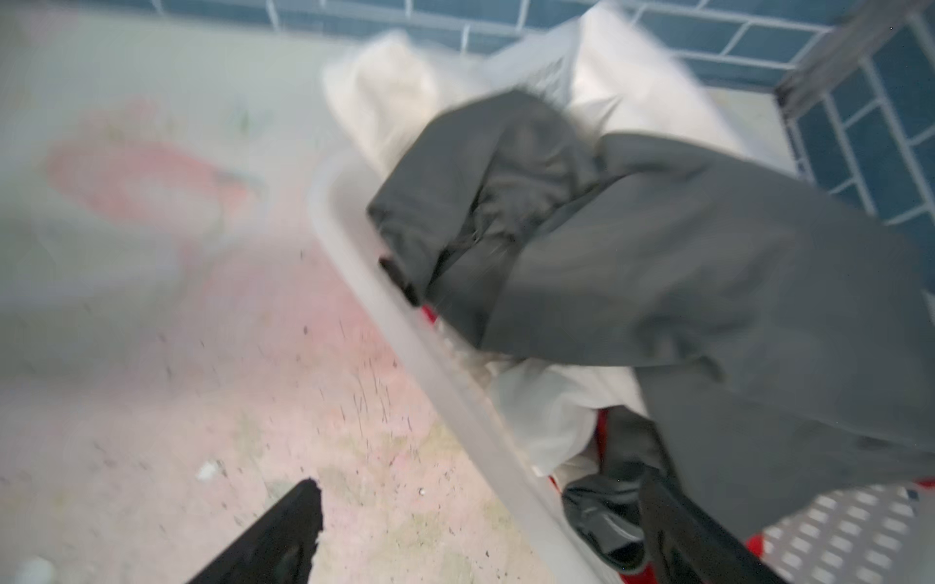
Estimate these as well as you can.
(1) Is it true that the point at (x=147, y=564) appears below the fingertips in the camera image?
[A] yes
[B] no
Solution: [A]
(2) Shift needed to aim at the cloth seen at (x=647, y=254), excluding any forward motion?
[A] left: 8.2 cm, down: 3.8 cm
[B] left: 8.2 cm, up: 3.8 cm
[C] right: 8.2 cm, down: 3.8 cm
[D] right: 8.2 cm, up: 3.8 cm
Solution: [D]
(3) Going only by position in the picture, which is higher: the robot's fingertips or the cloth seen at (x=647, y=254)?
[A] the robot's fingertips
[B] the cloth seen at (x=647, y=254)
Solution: [B]
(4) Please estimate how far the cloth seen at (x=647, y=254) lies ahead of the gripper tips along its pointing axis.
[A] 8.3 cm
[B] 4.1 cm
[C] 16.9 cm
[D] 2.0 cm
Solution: [A]
